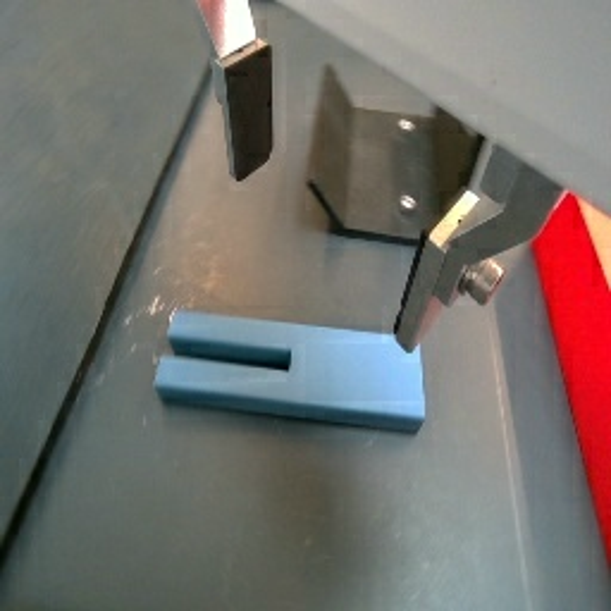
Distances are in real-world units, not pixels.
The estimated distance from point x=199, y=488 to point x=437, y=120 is twenty-eight centimetres.
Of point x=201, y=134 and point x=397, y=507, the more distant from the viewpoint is point x=201, y=134.
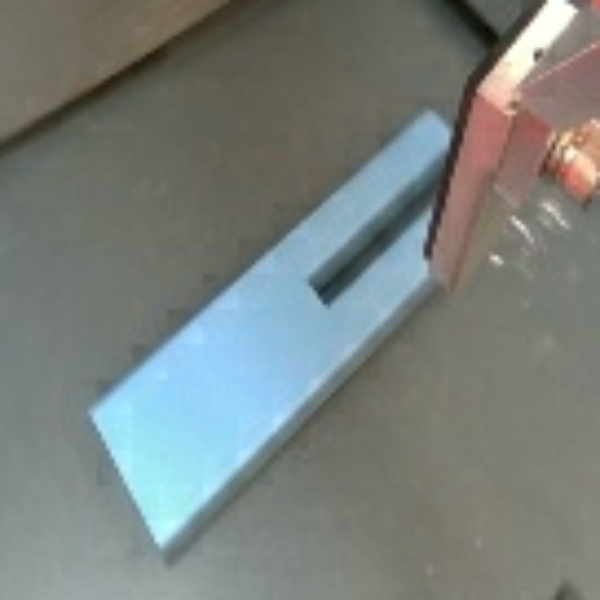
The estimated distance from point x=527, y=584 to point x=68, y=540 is fourteen centimetres.
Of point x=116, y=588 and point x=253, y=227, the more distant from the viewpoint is point x=253, y=227.
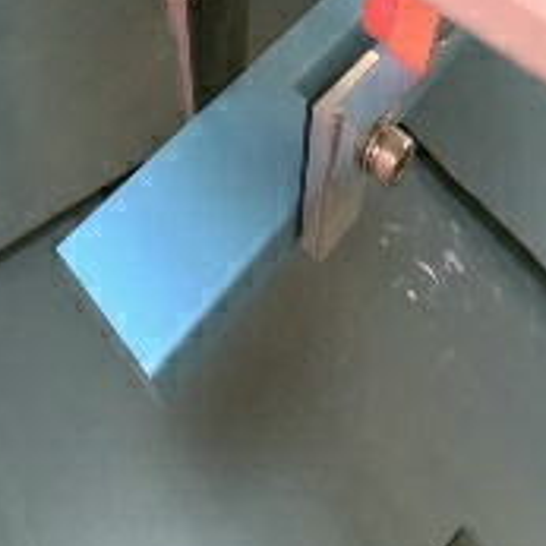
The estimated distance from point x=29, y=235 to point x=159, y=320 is eighteen centimetres.
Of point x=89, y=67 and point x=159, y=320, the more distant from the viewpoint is point x=89, y=67.
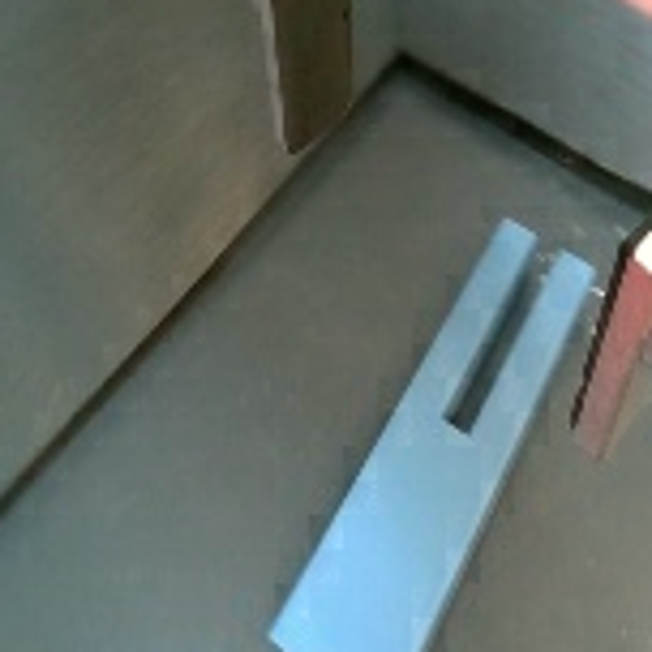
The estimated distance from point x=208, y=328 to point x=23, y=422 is seven centimetres.
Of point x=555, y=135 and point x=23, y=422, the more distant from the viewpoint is point x=555, y=135.
